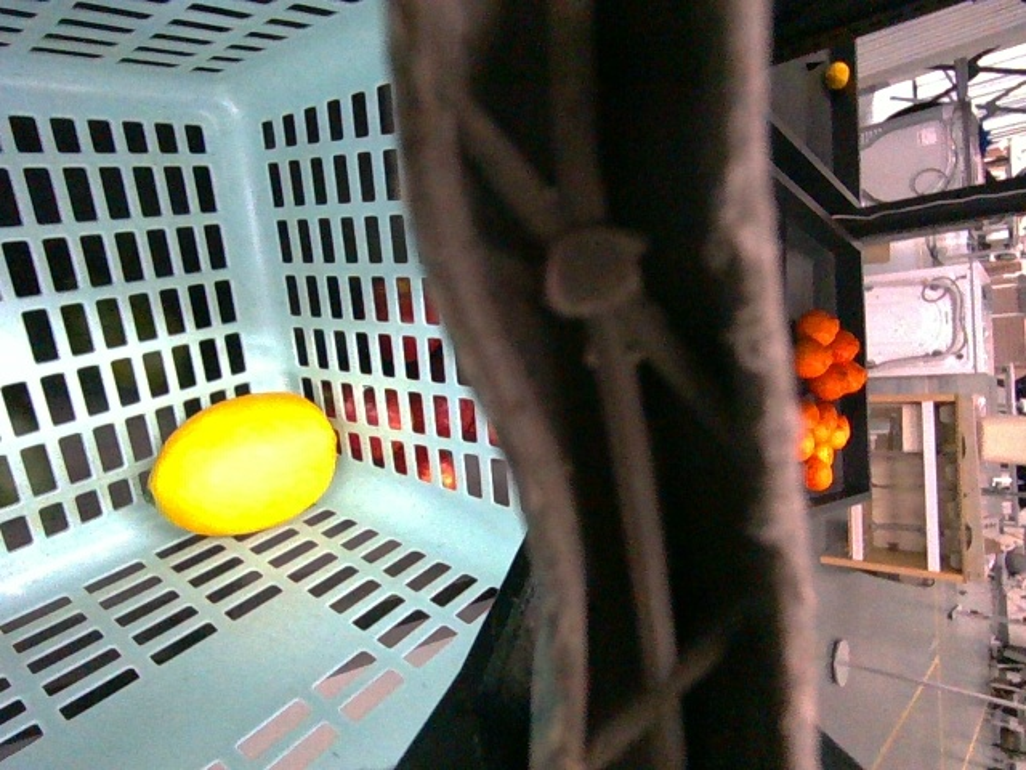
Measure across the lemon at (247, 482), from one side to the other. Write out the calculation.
Actual size ≈ 6.6 cm
Edges: (225, 400), (261, 530)
Size in pixels = √((261 − 225)² + (530 − 400)²) = 135 px
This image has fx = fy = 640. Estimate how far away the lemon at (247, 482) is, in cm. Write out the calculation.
Distance = focal length × actual size ÷ size in pixels = 640 × 6.6 ÷ 135 = 31.3 cm
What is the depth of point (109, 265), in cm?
27.7
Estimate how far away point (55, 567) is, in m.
0.281
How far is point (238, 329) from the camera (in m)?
0.326
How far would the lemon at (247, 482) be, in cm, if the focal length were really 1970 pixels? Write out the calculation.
Distance = focal length × actual size ÷ size in pixels = 1970 × 6.6 ÷ 135 = 96.3 cm
